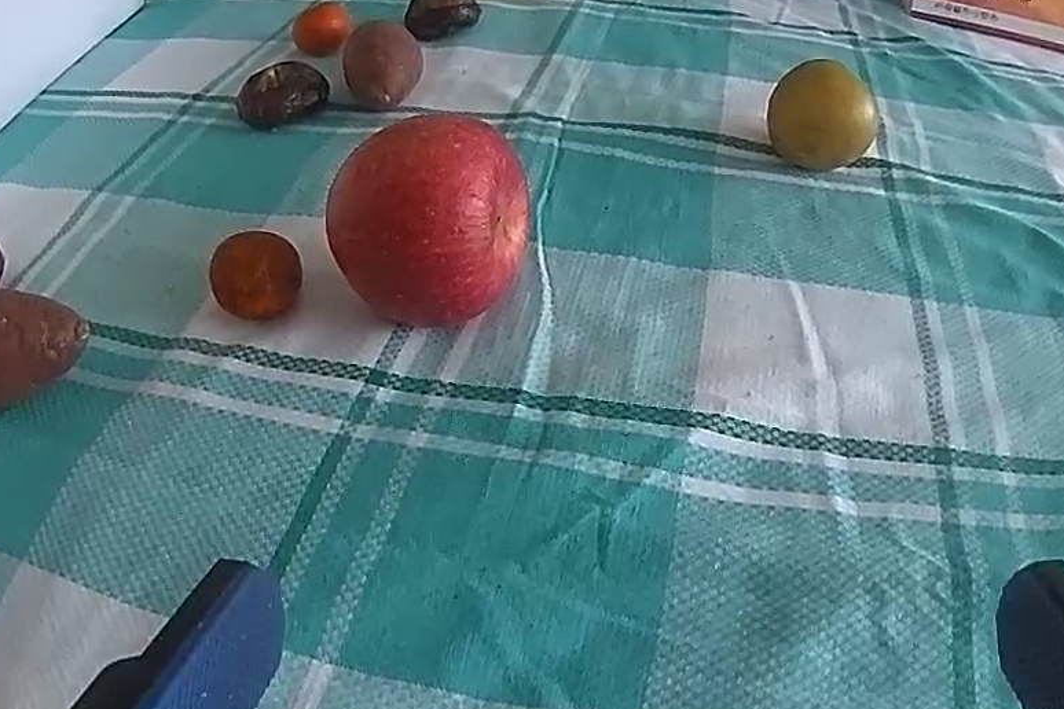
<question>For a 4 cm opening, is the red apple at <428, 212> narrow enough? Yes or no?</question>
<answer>No.</answer>
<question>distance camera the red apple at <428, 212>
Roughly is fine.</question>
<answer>23 cm.</answer>
